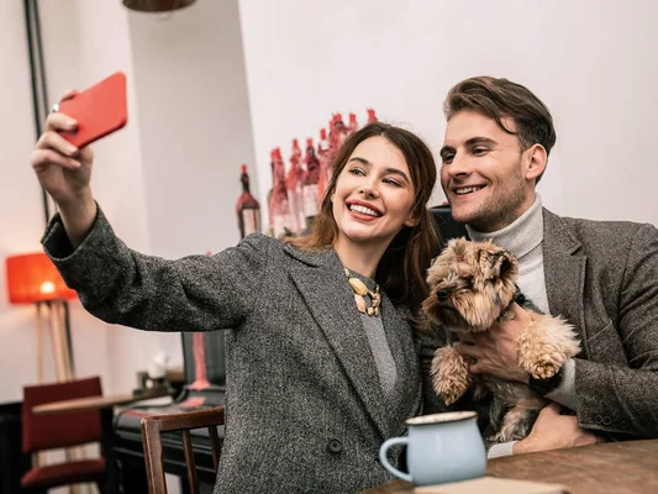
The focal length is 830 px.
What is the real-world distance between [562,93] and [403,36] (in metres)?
0.87

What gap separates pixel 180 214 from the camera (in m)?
6.25

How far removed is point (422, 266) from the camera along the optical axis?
7.79 ft

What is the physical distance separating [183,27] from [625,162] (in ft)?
14.6

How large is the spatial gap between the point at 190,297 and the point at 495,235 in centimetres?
93

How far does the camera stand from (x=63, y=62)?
7334 millimetres

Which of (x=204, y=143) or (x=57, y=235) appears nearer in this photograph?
(x=57, y=235)

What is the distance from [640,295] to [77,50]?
21.2ft

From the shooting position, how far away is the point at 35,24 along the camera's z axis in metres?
7.38

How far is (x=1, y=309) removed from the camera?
6.90 meters

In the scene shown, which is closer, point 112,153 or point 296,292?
point 296,292

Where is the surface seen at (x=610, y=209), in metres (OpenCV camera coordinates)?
(0.93, -0.12, 2.74)

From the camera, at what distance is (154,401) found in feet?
20.5

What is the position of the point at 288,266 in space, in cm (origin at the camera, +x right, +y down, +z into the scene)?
(-10, 5, 198)

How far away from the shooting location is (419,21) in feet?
10.9

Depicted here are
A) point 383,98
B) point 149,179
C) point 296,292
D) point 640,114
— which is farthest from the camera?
point 149,179

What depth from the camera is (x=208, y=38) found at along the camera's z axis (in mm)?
6487

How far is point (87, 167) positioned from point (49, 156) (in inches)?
2.7

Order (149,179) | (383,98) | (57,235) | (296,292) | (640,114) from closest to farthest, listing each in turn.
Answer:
(57,235) → (296,292) → (640,114) → (383,98) → (149,179)

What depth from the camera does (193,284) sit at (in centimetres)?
168

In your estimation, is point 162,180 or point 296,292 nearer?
point 296,292

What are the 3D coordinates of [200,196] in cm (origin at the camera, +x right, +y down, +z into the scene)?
(-99, -38, 639)

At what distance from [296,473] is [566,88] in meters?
1.66
